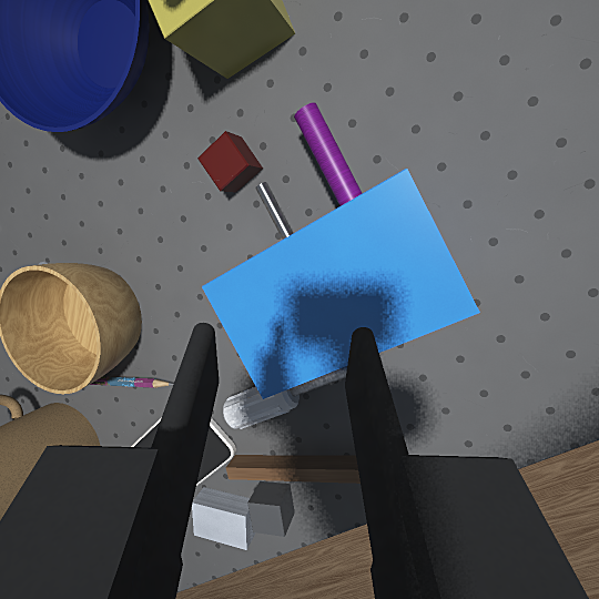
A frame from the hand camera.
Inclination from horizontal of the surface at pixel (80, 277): 88 deg
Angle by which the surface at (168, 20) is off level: 0 deg
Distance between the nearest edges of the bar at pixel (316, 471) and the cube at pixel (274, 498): 15 millimeters
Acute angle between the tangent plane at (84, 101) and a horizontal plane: 50 deg
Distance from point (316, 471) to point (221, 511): 105 millimeters
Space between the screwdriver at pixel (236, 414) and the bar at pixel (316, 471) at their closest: 35 millimeters
